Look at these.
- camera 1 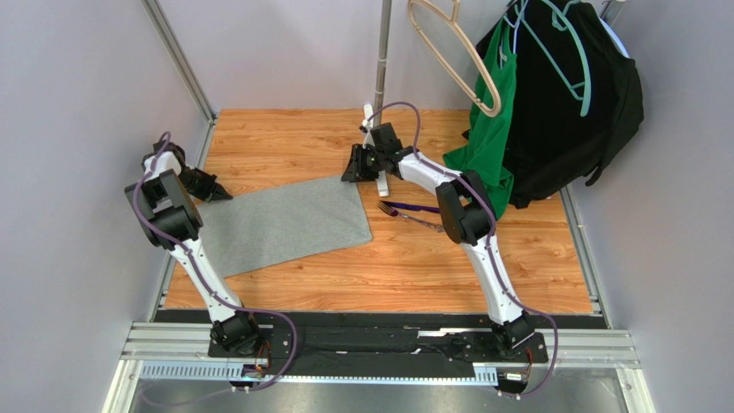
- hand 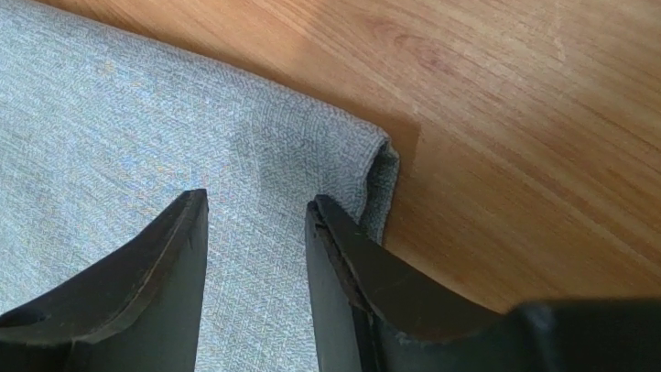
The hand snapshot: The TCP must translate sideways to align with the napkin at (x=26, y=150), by 9.4 centimetres to the left.
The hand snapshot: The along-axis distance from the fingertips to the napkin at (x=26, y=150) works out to 6.4 centimetres.
